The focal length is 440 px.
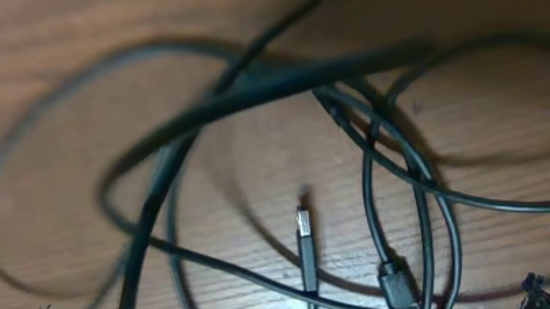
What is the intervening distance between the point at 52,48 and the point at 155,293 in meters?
0.143

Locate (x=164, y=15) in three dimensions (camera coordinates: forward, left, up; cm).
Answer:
(22.8, 5.6, 7.0)

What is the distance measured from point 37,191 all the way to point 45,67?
69 mm

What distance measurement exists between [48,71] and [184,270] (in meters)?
0.131

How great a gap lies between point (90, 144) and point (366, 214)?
15.1 centimetres

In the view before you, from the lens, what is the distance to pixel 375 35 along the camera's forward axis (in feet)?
0.681

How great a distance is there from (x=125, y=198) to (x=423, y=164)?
0.154 metres

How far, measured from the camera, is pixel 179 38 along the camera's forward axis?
22.7 centimetres

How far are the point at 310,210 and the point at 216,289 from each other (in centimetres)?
6.6

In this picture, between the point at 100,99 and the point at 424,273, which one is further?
the point at 100,99

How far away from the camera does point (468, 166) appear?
0.659ft

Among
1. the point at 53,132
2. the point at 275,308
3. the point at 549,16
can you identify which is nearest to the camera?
the point at 549,16

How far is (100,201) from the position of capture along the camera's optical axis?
240mm

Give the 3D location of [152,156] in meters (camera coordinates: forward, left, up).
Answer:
(0.233, 0.064, -0.001)

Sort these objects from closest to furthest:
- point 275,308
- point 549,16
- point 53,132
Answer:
point 549,16
point 275,308
point 53,132

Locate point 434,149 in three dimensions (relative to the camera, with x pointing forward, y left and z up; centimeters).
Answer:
(20.4, -7.4, 0.2)

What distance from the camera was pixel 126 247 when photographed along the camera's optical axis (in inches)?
9.37

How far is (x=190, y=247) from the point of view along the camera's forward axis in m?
0.231

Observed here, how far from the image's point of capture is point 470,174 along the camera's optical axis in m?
0.201

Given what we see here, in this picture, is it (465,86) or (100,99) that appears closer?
(465,86)

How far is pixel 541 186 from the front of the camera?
19.5 centimetres

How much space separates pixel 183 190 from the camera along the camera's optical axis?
23.0 centimetres

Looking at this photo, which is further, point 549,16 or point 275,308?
point 275,308
